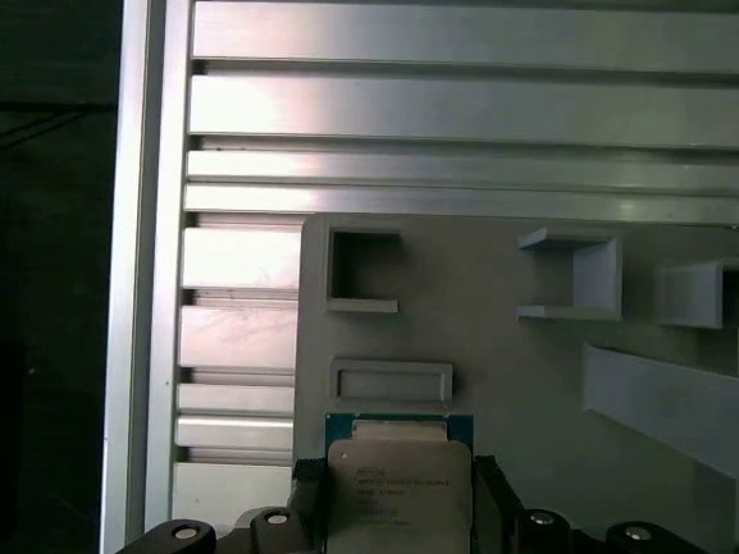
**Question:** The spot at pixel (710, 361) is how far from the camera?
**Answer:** approximately 24.9 cm

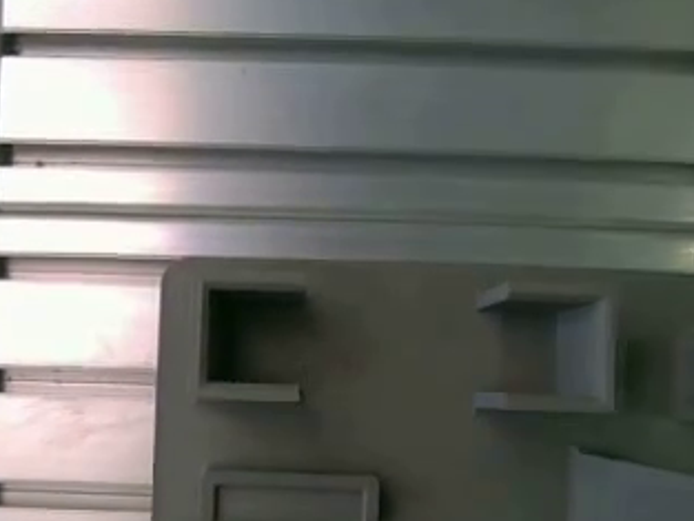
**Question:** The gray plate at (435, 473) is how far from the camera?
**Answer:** approximately 29.7 cm

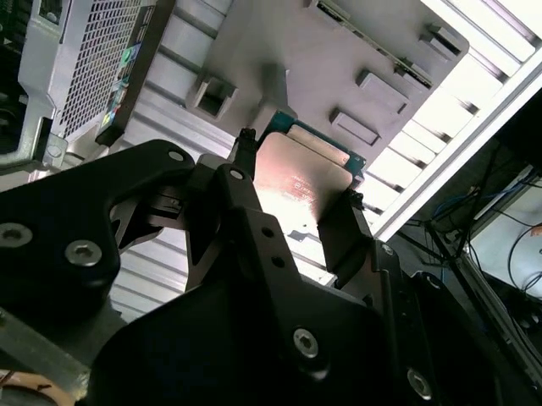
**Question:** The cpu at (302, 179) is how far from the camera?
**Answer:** approximately 14.3 cm

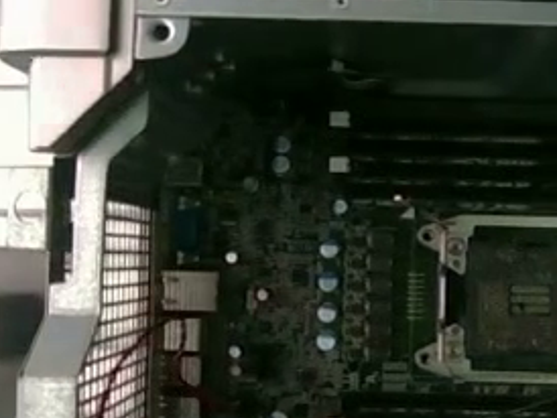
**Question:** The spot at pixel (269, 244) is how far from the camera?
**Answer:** approximately 37.1 cm

